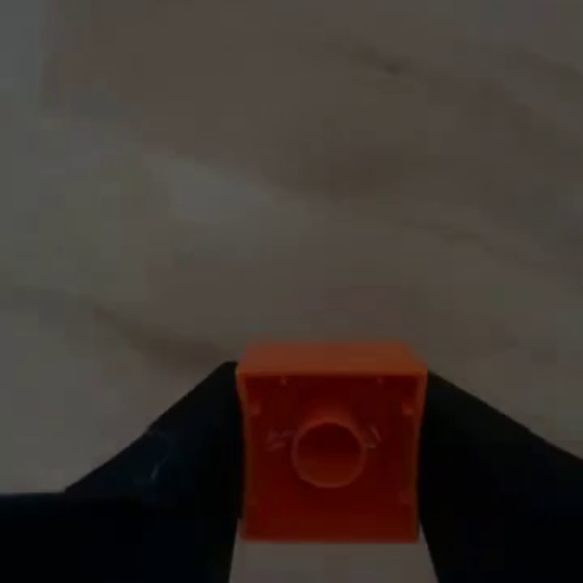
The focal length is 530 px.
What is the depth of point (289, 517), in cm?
9.0
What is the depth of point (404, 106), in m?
0.125
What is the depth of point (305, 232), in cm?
13.2
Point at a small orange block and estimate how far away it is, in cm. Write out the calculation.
Location: (331, 395)
Edge pixels: (246, 442), (417, 442)
Size in the image = 417 - 246 = 171 px
Actual size ≈ 2.9 cm
Distance = focal length · actual size / size in the image = 530 · 2.9 / 171 = 9.0 cm
